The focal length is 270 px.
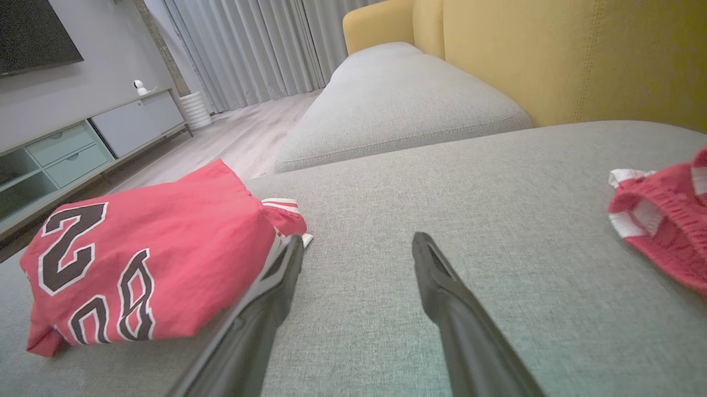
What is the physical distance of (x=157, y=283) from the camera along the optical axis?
167 millimetres

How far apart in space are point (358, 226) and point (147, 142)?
2.739 m

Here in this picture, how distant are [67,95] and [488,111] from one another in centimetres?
291.3

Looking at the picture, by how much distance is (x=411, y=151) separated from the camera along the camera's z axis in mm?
378

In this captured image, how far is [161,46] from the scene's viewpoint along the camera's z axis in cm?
268.3

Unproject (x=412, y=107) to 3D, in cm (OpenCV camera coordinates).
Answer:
(12.7, -24.3, 58.4)

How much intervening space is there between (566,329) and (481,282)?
48 millimetres

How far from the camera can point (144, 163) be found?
2346mm

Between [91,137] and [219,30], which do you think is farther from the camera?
[219,30]

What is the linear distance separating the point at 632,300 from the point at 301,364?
7.36 inches

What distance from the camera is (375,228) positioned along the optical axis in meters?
0.232

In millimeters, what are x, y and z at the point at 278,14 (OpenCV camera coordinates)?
(-857, -2350, 3031)

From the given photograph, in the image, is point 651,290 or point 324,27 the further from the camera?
point 324,27

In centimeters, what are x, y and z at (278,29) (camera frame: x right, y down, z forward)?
(-88.0, -223.2, 312.3)

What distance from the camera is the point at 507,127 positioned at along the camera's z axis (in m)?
0.506

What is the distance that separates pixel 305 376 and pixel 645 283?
20.0 cm

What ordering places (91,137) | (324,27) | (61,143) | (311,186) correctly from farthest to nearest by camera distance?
(324,27), (91,137), (61,143), (311,186)

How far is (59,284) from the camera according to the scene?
168 mm

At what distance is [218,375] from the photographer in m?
0.057

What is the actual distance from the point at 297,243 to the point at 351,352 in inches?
3.39

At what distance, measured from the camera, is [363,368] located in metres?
0.146

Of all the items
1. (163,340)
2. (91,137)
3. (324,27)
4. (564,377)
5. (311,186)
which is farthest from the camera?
(324,27)

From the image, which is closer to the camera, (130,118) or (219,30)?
(130,118)
